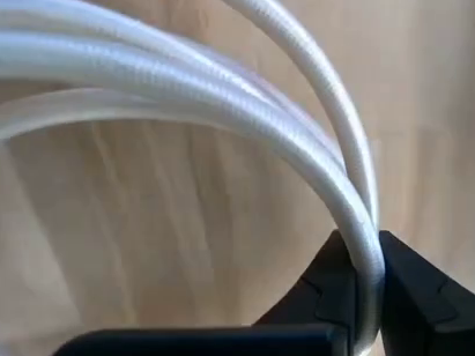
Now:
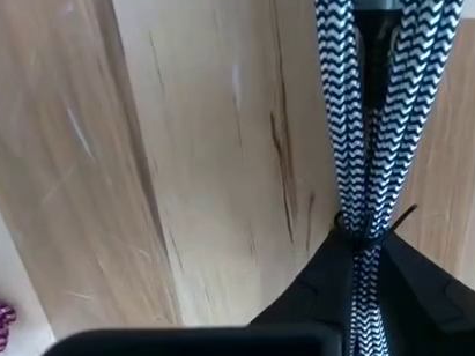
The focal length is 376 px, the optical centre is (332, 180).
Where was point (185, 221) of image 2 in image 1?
out of view
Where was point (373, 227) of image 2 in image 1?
moved
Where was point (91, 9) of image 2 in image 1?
out of view
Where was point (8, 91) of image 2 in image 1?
out of view
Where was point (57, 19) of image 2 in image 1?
out of view
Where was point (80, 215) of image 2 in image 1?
out of view
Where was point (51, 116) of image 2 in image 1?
out of view
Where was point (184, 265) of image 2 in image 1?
out of view
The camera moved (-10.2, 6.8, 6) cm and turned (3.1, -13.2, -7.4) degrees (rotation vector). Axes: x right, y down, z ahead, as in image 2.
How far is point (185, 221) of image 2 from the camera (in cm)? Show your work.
In image 1: out of view, so can't triangulate
Estimated depth ≈ 10.0 cm
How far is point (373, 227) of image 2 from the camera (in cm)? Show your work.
In image 1: it moved, so can't triangulate
Estimated depth ≈ 8.9 cm
